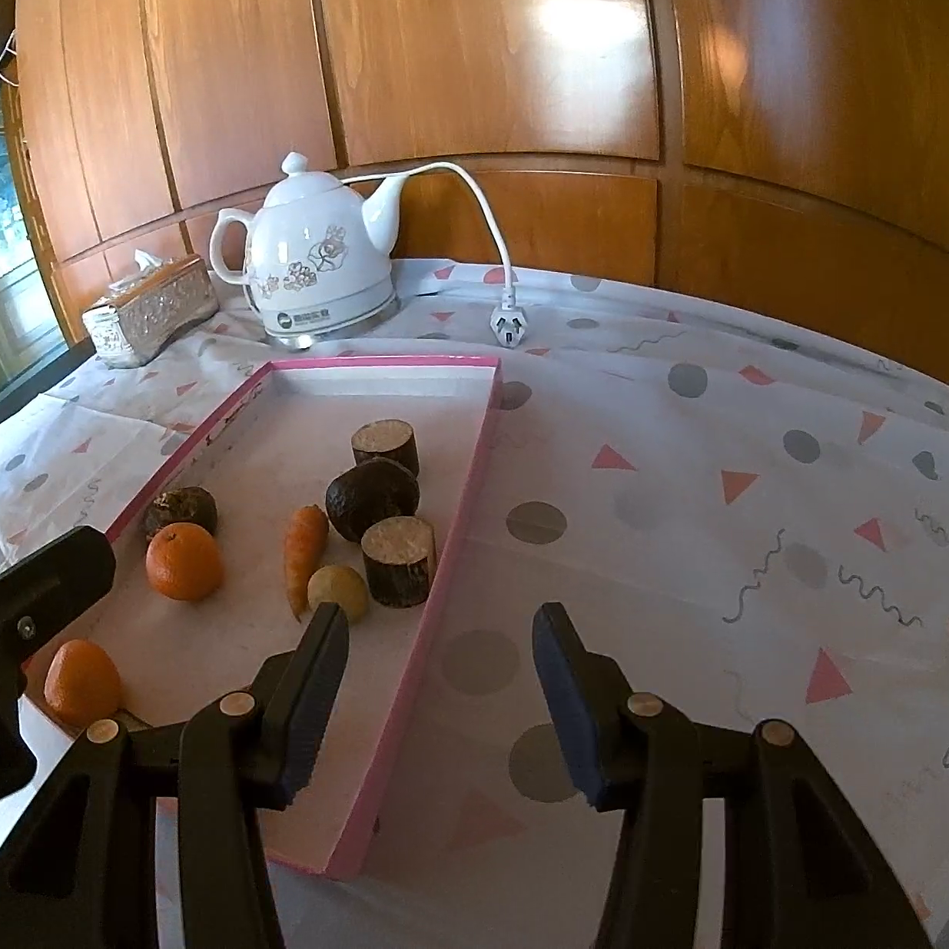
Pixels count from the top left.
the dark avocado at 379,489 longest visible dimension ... 4.5 centimetres
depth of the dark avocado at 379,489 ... 21.5 centimetres
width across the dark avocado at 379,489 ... 2.8 centimetres
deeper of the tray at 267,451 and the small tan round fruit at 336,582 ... The tray
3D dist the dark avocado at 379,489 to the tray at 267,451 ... 12.7 centimetres
